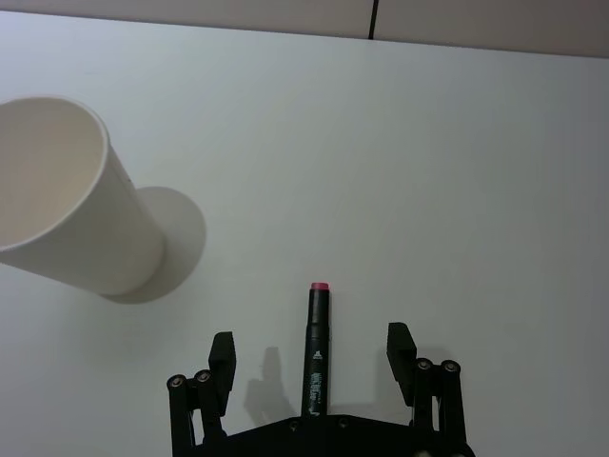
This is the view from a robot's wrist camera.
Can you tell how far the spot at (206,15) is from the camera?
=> I'd say 36.0 centimeters.
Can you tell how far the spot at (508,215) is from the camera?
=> I'd say 29.1 centimeters.
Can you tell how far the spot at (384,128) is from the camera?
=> I'd say 33.0 centimeters.
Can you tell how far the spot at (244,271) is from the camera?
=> I'd say 27.6 centimeters.
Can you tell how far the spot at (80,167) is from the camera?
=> I'd say 22.0 centimeters.
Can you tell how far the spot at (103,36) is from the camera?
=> I'd say 38.2 centimeters.
